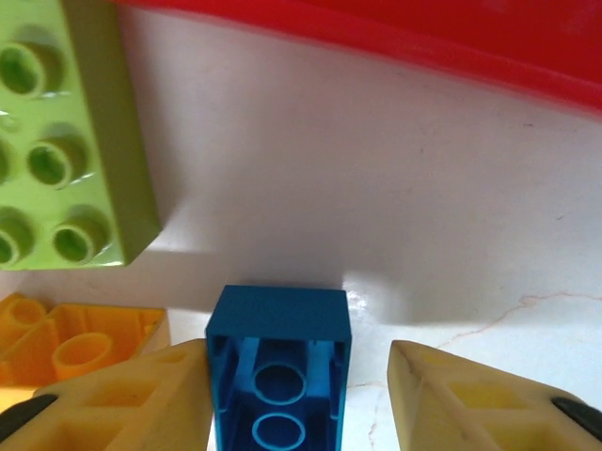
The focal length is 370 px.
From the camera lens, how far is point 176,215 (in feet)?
0.31

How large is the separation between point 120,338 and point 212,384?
32 mm

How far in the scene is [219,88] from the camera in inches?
3.27

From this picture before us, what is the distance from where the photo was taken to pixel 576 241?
9.3cm

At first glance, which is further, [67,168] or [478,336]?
[478,336]

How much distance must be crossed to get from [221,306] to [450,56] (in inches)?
3.01

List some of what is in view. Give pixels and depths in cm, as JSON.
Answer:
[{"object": "blue lego", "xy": [279, 376], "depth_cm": 8.8}, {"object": "light green lego", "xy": [66, 141], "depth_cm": 6.9}, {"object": "orange lego", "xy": [85, 349], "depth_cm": 9.4}]

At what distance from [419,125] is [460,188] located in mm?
19

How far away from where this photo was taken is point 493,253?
95mm

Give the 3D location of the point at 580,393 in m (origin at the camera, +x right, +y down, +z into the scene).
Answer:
(0.085, 0.051, 0.110)

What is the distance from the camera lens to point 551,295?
0.10 metres

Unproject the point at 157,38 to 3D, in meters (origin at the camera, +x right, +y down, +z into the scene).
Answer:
(-0.031, -0.041, 0.079)

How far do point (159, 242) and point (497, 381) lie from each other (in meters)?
0.08

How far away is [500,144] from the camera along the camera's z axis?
0.278 ft

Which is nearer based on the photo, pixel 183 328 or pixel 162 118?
pixel 162 118

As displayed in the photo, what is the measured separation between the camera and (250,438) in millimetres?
98

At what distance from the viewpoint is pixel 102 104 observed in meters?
0.07
